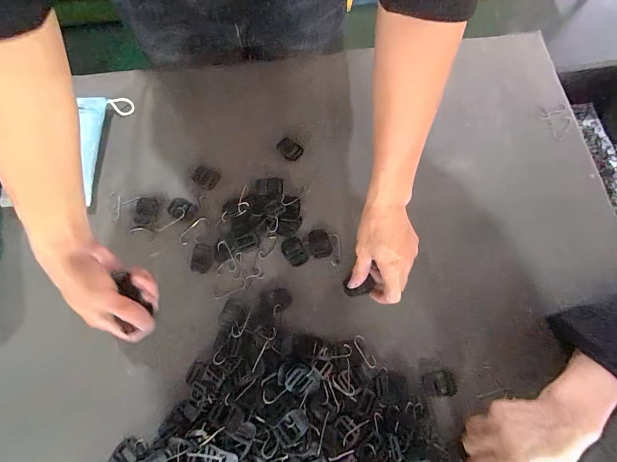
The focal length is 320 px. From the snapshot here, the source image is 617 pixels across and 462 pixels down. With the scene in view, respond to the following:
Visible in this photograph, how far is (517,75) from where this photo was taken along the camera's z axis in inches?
20.29

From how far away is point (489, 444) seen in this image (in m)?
0.341

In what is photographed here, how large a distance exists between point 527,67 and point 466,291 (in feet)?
1.259

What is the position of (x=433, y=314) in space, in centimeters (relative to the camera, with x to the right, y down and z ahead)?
(16.0, 10.7, 41.2)

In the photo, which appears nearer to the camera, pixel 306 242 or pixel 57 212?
pixel 57 212

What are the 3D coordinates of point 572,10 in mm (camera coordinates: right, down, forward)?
(1172, -981, 1433)

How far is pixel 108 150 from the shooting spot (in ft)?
1.548

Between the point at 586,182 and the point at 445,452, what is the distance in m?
0.422

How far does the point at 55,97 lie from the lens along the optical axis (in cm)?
28.1

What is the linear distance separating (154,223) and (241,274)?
0.457 ft

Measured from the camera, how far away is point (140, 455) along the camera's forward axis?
362mm

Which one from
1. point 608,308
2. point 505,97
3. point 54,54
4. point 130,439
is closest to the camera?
point 54,54

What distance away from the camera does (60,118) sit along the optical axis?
288 mm

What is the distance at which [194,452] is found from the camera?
0.343 metres

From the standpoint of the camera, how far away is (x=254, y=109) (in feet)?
1.607

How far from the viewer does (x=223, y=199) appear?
446mm

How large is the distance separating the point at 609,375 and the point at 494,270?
15.3 centimetres

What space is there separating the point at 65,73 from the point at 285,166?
259 millimetres

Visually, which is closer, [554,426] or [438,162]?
[554,426]

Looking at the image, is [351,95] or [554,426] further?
[351,95]

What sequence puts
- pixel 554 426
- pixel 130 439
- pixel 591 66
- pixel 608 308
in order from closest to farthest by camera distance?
pixel 554 426 → pixel 130 439 → pixel 608 308 → pixel 591 66

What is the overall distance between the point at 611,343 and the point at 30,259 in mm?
744

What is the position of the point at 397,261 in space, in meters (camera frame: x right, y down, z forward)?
(0.101, 0.034, 0.365)
